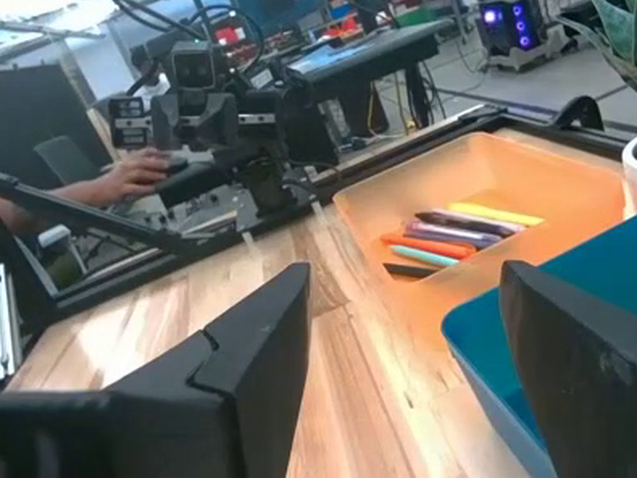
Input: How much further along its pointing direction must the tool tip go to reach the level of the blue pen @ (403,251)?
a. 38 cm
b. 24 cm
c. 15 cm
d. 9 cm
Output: a. 38 cm
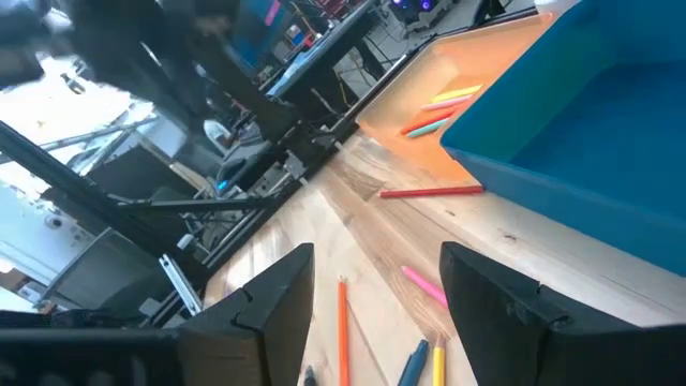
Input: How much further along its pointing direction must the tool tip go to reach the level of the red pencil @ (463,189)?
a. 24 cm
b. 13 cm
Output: a. 24 cm
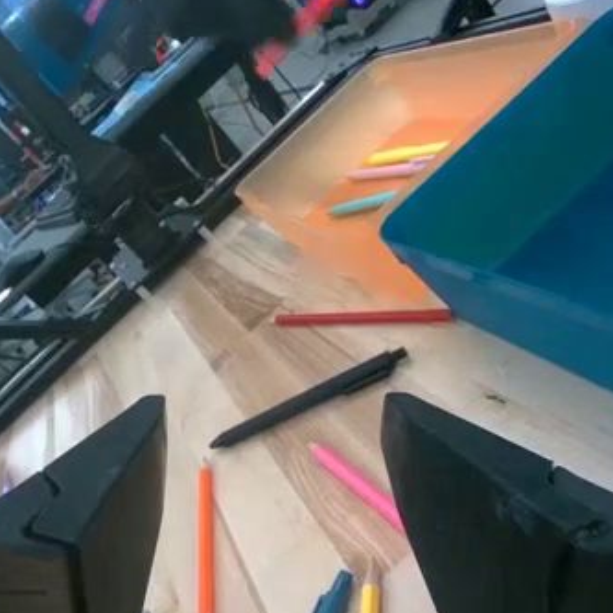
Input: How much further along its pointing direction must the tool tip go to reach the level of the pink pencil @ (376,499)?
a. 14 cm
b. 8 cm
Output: a. 14 cm
